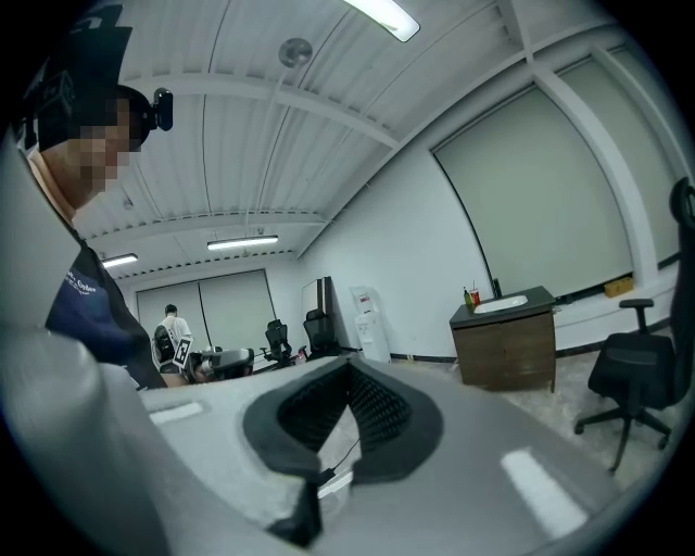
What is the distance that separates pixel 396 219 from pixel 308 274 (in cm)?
293.0

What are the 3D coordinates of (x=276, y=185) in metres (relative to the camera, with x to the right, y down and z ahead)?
(-0.949, -1.229, 1.944)

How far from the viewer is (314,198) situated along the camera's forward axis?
8.327 feet

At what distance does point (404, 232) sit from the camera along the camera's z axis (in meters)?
1.97

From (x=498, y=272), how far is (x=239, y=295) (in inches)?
187.89

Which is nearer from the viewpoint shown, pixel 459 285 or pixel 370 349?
pixel 459 285

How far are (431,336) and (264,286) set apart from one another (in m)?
3.87

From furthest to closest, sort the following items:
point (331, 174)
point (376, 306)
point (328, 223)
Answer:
point (328, 223)
point (376, 306)
point (331, 174)

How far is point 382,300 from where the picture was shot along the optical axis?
2442 millimetres

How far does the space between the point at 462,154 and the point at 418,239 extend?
112.1 centimetres

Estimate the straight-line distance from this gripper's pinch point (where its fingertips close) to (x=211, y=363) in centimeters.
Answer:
30.0

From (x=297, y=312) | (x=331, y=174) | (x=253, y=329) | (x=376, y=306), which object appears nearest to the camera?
(x=331, y=174)

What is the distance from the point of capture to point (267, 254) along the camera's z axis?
4.14 metres

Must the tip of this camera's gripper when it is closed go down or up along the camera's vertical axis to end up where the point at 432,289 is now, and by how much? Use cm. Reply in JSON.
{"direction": "down", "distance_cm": 10.4}

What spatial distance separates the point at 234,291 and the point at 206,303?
27.93 inches

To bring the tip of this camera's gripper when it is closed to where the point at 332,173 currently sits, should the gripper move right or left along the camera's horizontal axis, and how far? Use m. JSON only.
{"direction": "left", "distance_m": 0.189}

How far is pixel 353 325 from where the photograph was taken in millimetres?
3128

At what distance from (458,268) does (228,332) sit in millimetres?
4501

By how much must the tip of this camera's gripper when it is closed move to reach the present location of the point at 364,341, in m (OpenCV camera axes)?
(0.277, 0.950, 2.288)

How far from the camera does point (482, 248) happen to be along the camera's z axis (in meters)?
1.40

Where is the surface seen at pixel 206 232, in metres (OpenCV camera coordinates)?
(-2.405, -0.744, 2.262)

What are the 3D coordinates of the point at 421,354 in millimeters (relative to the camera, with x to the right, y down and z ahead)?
(1028, 1075, 1998)

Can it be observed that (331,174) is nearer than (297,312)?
Yes

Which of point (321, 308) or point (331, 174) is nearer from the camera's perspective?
point (331, 174)

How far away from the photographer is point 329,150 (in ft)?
5.50

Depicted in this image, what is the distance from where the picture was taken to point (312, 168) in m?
1.89

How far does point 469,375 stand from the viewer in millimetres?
1061
